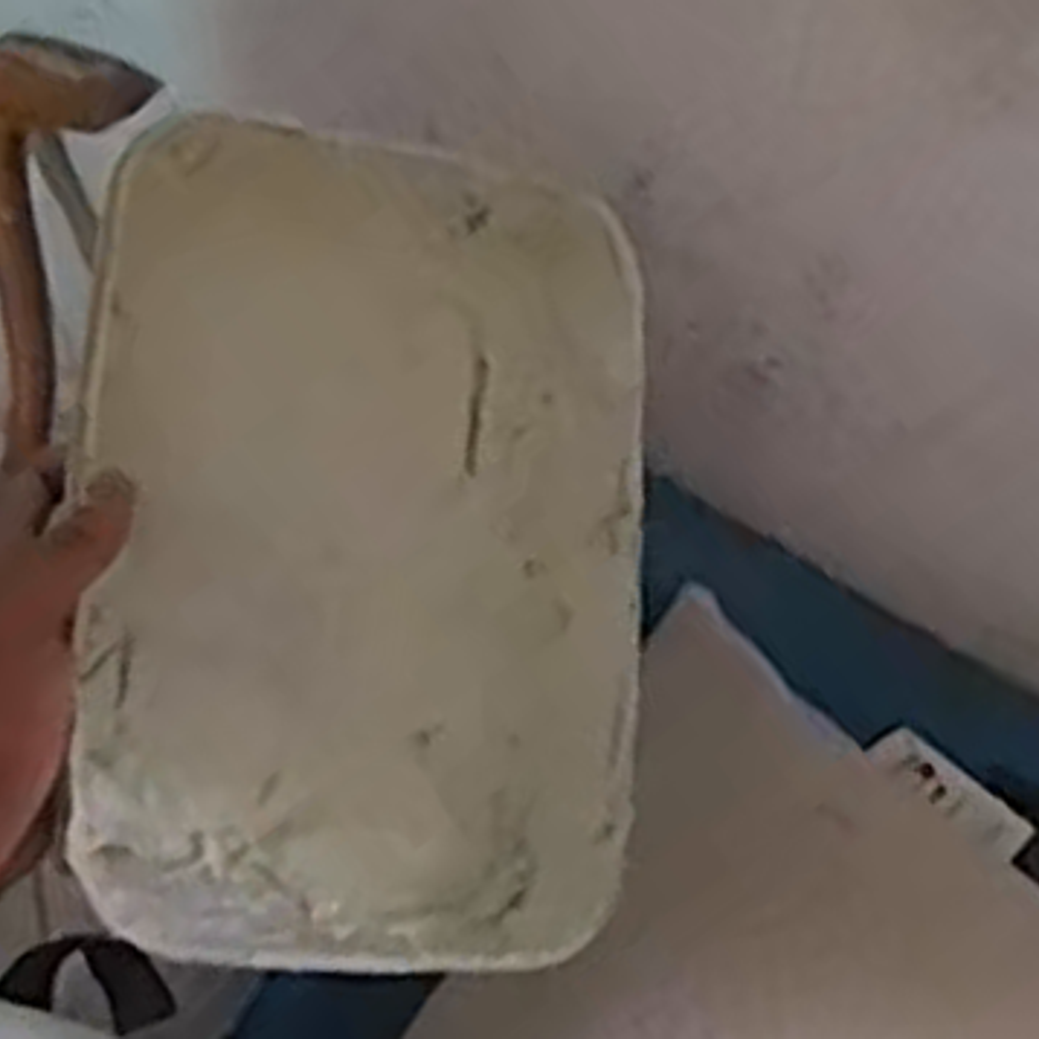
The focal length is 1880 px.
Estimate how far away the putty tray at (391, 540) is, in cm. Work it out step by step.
Edge pixels: (365, 140), (343, 971)
Physical size ≈ 28.3 cm
Size in pixels = sqrt((365 - 343)^2 + (971 - 140)^2) = 831 px
Distance = focal length * physical size / size in pixels = 1880 * 28.3 / 831 = 64.0 cm
